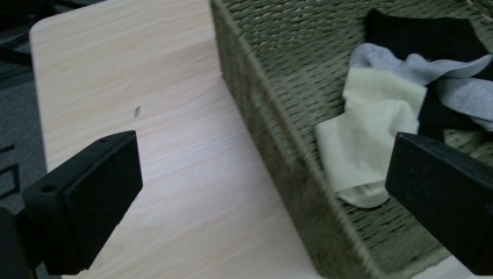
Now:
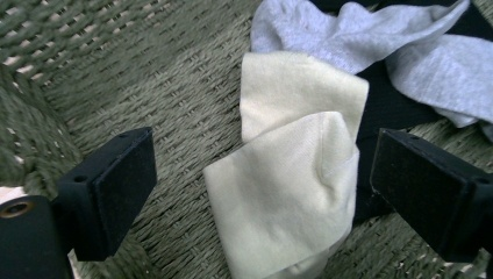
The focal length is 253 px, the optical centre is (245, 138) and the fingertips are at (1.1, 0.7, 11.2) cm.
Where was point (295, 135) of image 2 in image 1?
[379, 109]
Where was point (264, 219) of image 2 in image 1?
[354, 153]
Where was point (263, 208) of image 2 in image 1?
[354, 147]
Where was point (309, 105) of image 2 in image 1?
[387, 97]
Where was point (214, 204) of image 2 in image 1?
[321, 143]
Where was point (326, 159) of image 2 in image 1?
[396, 124]
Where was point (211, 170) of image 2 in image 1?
[321, 125]
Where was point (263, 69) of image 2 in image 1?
[361, 75]
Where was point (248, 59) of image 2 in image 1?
[352, 69]
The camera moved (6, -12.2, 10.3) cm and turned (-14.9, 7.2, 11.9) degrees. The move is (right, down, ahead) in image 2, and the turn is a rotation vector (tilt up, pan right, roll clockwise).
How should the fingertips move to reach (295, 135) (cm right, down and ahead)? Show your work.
In image 1: (379, 109)
Lens distortion: small
Without the rotation = (379, 109) rotated by (14.9, -7.2, -11.9) degrees = (334, 18)
Disparity in y = 18 - 135 = -117 px
Pixels from centre = 18 - 138 = -120 px
Depth = (focal length × move down - pixels from centre × move ahead) / disparity = (253 × (-12.2) - (-120) × 10.3) / (-117) = (-3086.6 - (-1236)) / (-117) = -1850.6 / (-117) = 15.8 cm
Right of the camera = (x - centre x) × depth / focal length = (295 - 245) × 15.8 / 253 = 3.1 cm
Down from the camera = (y - centre y) × depth / focal length = (135 - 138) × 15.8 / 253 = -0.2 cm
From the fingertips = (right, down, depth) - fingertips = (3.1, -0.2, 15.8) - (1.1, 0.7, 11.2) = (2.0, -0.9, 4.6) cm
Between the fingers? no
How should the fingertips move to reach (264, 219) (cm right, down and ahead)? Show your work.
In image 1: (354, 153)
Lens distortion: small
Without the rotation = (354, 153) rotated by (14.9, -7.2, -11.9) degrees = (315, 68)
Disparity in y = 68 - 219 = -151 px
Pixels from centre = 68 - 138 = -70 px
Depth = (focal length × move down - pixels from centre × move ahead) / disparity = (253 × (-12.2) - (-70) × 10.3) / (-151) = (-3086.6 - (-721)) / (-151) = -2365.6 / (-151) = 15.7 cm
Right of the camera = (x - centre x) × depth / focal length = (264 - 245) × 15.7 / 253 = 1.2 cm
Down from the camera = (y - centre y) × depth / focal length = (219 - 138) × 15.7 / 253 = 5.0 cm
From the fingertips = (right, down, depth) - fingertips = (1.2, 5.0, 15.7) - (1.1, 0.7, 11.2) = (0.1, 4.3, 4.5) cm
Between the fingers? no
